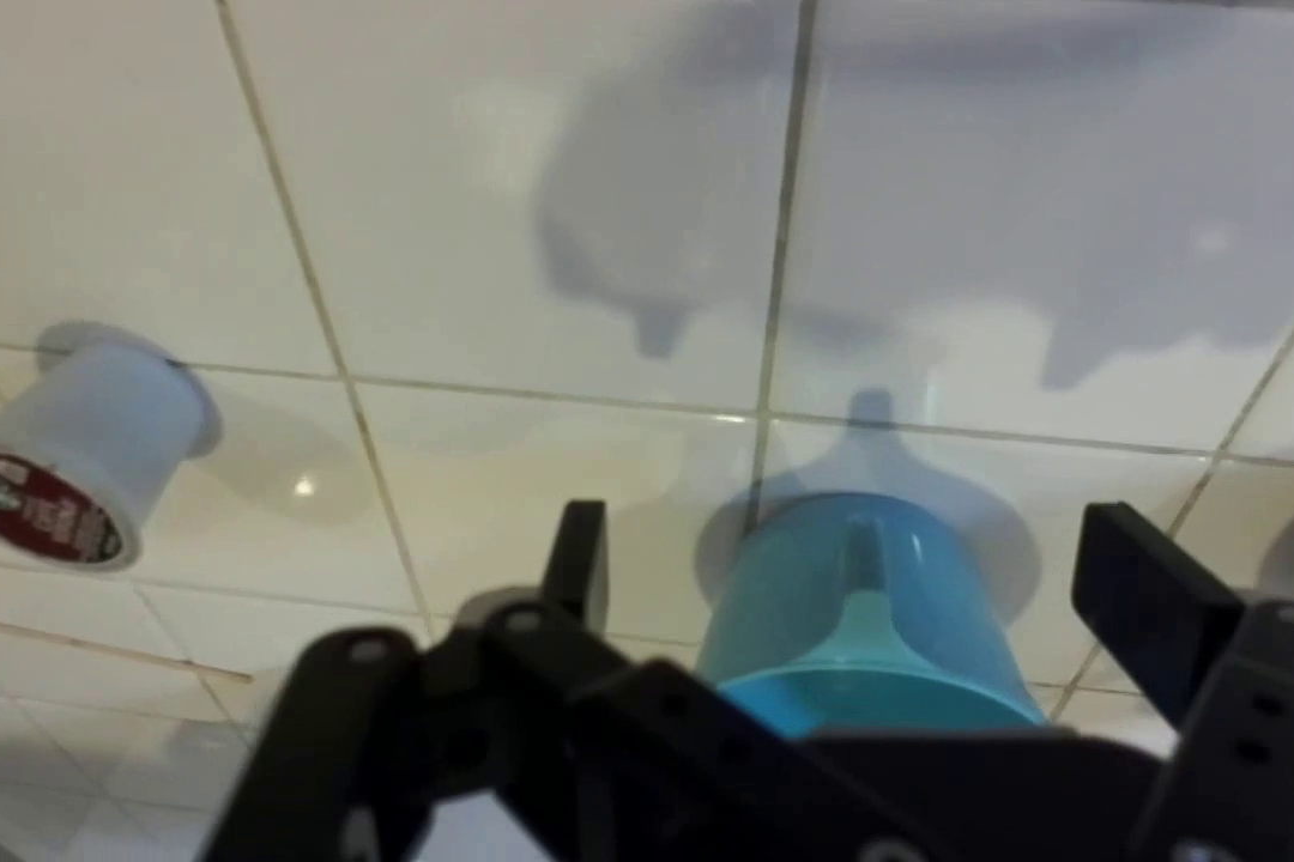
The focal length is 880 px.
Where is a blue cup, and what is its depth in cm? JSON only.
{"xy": [856, 644], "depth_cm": 18.3}
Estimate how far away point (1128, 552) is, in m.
0.14
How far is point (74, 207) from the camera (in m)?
0.21
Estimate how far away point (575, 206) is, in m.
0.19
